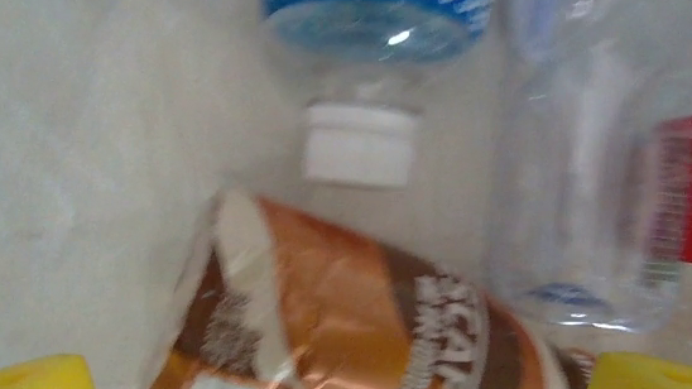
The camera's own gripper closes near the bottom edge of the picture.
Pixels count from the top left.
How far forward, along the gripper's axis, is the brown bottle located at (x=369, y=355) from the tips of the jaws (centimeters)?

Around 1.8 cm forward.

